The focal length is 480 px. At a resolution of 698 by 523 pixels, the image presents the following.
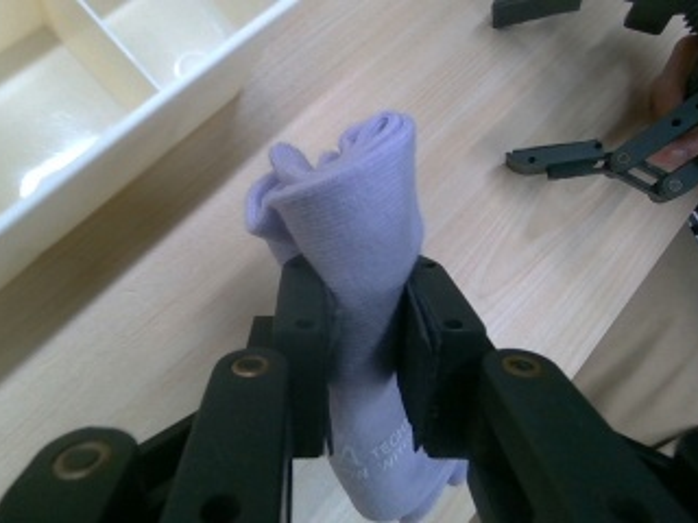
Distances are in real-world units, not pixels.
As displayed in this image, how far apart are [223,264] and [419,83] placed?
126 mm

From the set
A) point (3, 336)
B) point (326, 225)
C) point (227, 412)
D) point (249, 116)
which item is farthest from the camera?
point (249, 116)

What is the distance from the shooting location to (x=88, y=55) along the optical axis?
151mm

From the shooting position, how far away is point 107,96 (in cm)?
16.7

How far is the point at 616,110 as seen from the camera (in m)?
0.280

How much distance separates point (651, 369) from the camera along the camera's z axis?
0.350 metres

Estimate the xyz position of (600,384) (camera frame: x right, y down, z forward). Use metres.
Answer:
(0.175, 0.086, 0.344)

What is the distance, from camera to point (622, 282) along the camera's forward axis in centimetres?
27.4

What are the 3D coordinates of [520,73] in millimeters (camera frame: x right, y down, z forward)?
(88, -98, 252)

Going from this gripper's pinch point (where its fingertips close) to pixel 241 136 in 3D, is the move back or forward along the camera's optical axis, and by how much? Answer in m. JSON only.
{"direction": "forward", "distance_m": 0.075}

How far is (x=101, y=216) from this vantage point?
166 millimetres

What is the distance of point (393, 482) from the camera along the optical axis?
106mm

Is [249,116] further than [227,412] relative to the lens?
Yes

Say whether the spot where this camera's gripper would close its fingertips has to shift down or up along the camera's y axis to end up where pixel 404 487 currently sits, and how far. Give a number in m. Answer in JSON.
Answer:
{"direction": "down", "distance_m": 0.044}

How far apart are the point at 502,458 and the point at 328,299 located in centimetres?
4.0

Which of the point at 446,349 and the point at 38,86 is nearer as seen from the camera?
the point at 446,349

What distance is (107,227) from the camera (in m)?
0.166

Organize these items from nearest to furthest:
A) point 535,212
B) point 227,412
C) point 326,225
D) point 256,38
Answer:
point 227,412 → point 326,225 → point 256,38 → point 535,212

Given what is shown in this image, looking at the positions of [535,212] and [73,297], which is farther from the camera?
[535,212]

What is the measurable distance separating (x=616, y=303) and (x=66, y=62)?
0.940ft

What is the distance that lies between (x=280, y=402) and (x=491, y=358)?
1.32 inches

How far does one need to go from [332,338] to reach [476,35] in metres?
0.208

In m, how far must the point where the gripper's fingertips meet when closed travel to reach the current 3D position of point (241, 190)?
0.093

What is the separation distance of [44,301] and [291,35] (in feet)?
0.474

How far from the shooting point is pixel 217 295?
0.181 m

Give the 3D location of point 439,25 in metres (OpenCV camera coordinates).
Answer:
(0.044, -0.115, 0.233)

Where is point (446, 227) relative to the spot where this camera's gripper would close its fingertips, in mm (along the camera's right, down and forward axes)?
(45, -23, 114)
